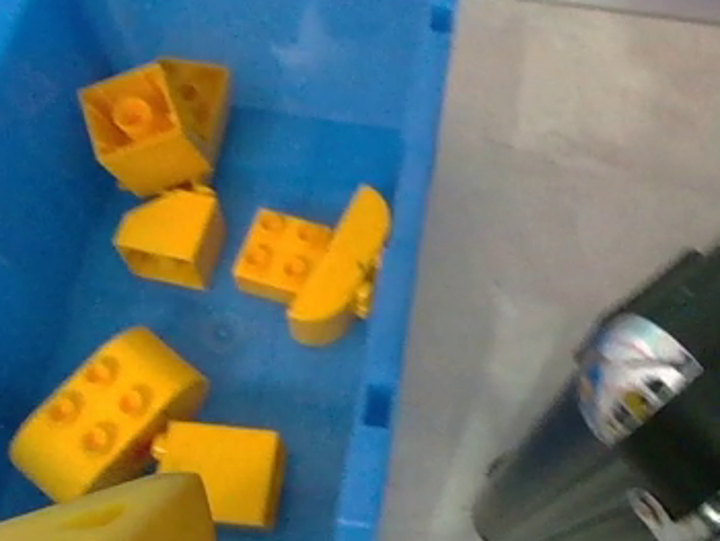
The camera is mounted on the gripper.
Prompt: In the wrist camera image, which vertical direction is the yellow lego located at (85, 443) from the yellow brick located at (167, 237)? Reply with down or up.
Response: down

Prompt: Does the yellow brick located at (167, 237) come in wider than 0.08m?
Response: no

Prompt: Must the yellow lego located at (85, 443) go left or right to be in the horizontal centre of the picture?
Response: right

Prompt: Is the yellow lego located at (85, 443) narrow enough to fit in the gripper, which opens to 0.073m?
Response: yes

